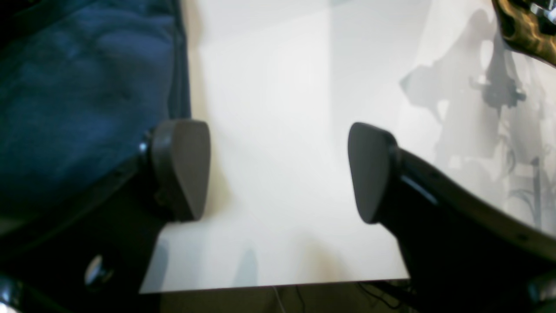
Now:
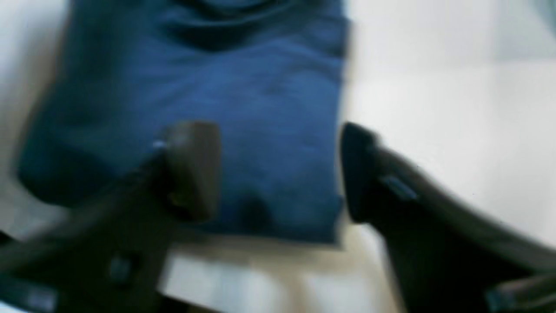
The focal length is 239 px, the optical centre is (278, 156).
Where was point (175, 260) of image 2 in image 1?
hidden
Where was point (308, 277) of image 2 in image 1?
[191, 234]
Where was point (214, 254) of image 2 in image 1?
hidden
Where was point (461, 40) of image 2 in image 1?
out of view
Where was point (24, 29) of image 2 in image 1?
out of view
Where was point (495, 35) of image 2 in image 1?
out of view
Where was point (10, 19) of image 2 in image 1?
out of view
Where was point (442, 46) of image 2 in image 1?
out of view
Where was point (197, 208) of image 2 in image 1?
on the gripper
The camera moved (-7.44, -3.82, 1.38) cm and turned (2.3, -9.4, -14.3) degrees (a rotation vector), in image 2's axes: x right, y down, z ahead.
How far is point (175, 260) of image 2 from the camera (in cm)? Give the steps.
Same point in image 1: hidden, so can't triangulate
Depth ≈ 17.5 cm
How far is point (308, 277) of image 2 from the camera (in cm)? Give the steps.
Same point in image 1: (191, 234)
Lens distortion: small
With the camera's turn undone = (191, 234) rotated by (-2.3, 9.4, 14.3) degrees = (215, 222)
Disparity in x = 215 - 308 = -93 px
Pixels from centre = 215 - 278 = -63 px
Depth = (focal length × move right - pixels from centre × move ahead) / disparity = (239 × (-7.44) - (-63) × 1.38) / (-93) = (-1778.16 - (-86.94)) / (-93) = -1691.22 / (-93) = 18.2 cm
